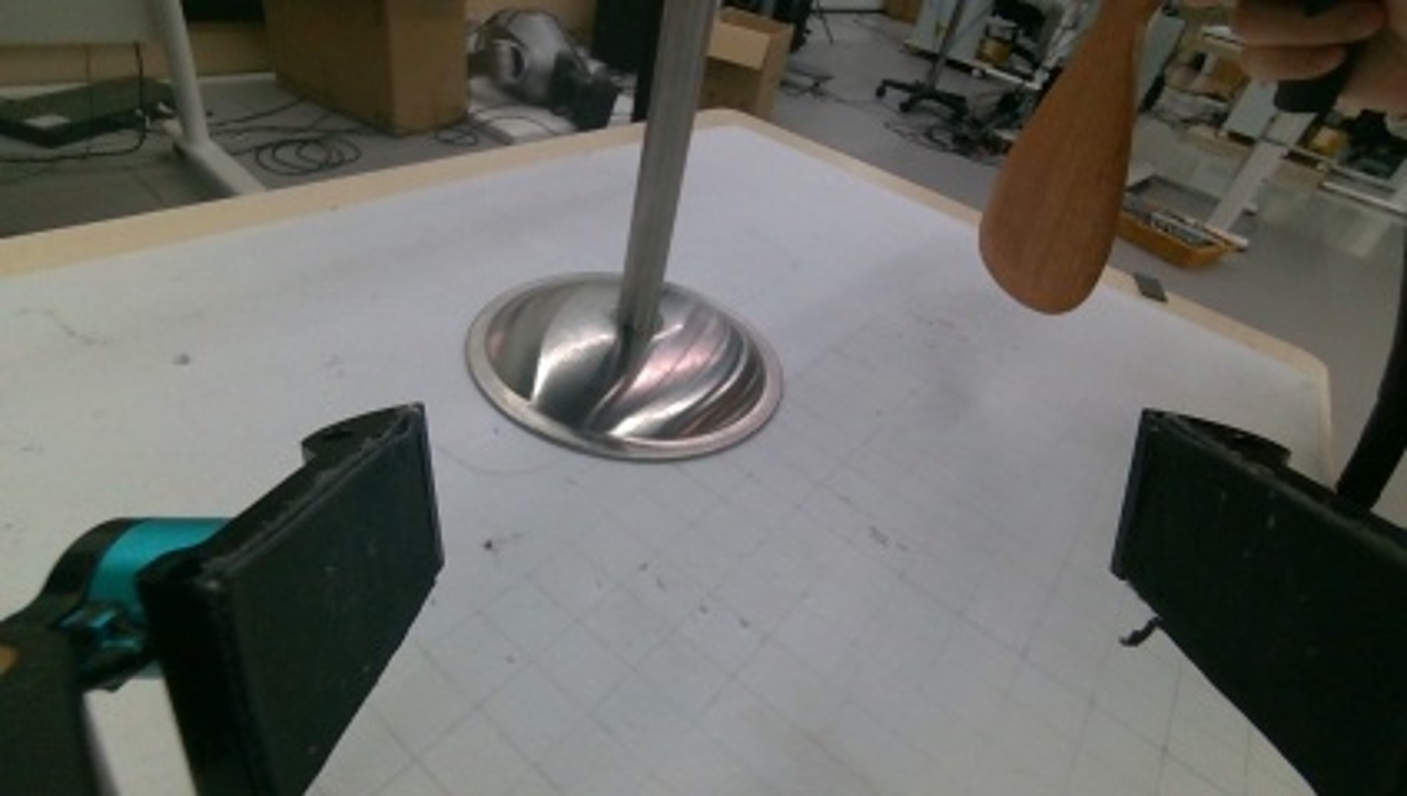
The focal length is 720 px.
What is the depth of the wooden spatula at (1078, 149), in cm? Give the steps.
Physical size: about 4.4 cm
Opposite edges: (1023, 134), (1126, 163)
Apparent size = sqrt((1126 - 1023)^2 + (163 - 134)^2) = 107 px
Distance from the camera = focal length * physical size / apparent size = 720 * 4.4 / 107 = 29.6 cm
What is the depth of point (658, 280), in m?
0.324
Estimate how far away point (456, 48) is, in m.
2.146
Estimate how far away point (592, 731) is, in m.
0.198
